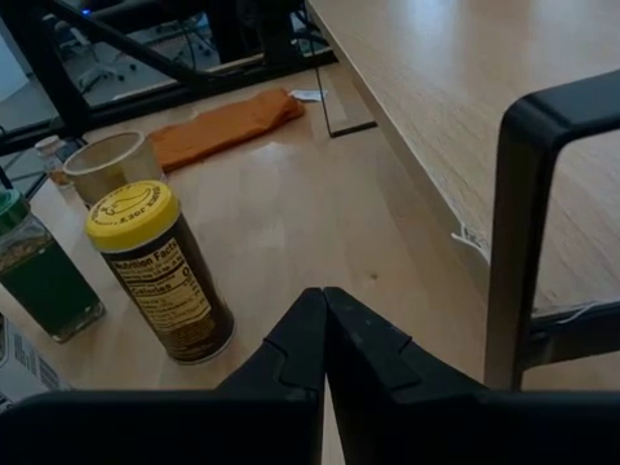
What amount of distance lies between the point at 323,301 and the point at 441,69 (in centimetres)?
11.4

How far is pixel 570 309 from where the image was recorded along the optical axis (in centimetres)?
7.2

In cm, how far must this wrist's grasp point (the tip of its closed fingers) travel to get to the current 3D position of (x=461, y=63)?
11.2

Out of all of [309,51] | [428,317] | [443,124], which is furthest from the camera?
[309,51]

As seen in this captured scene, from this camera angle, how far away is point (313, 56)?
665 mm

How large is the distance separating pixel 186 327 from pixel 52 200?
37.6 centimetres

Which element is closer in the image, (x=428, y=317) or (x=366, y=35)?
(x=366, y=35)

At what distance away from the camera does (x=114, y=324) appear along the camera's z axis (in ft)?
1.00

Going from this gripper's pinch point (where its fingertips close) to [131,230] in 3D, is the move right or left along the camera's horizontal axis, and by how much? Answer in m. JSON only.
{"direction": "left", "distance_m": 0.093}

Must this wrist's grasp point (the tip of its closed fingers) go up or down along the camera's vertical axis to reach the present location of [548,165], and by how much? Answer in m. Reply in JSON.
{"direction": "up", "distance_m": 0.027}

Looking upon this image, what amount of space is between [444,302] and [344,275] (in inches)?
2.74

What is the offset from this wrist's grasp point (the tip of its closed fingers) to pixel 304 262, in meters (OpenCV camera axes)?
(-0.009, 0.004, 0.205)

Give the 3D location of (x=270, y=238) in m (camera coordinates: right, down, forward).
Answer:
(-0.033, 0.005, 0.346)

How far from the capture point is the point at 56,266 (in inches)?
10.92

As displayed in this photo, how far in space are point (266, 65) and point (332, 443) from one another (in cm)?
60.8

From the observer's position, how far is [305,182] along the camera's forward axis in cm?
40.3

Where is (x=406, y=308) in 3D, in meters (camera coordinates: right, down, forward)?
(0.059, 0.047, 0.262)

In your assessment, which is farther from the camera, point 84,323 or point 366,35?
point 84,323

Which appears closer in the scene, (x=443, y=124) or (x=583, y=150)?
(x=583, y=150)

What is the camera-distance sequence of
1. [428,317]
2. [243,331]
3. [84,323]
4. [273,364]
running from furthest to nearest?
[84,323] > [243,331] > [428,317] > [273,364]

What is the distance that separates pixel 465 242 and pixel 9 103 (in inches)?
180.64

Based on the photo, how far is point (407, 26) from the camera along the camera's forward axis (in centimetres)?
22.1

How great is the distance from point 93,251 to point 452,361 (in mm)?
332

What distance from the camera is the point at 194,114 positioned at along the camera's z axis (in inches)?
25.27

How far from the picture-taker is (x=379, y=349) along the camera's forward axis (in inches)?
2.81

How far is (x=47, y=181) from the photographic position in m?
0.56

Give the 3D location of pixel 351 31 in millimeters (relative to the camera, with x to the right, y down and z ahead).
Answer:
(23, -114, 238)
